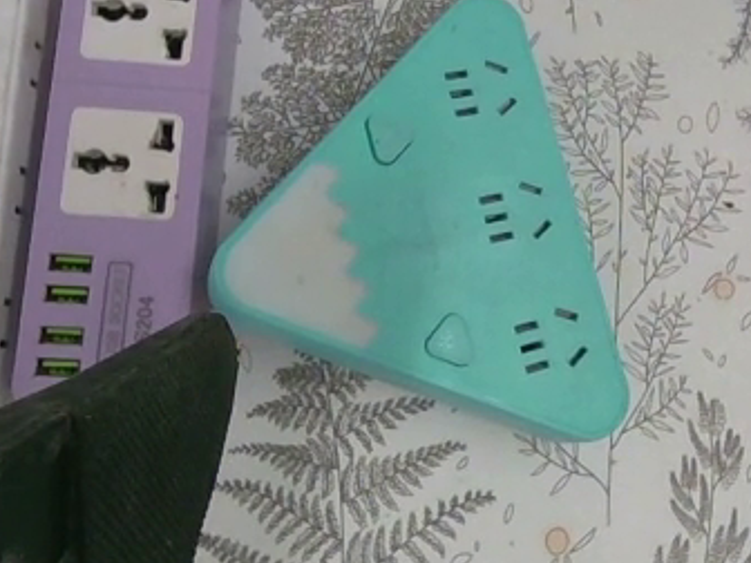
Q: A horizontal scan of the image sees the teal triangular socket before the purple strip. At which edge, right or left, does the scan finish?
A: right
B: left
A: B: left
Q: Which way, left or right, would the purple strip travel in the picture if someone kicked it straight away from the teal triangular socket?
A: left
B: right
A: A: left
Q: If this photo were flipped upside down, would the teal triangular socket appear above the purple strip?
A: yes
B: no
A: A: yes
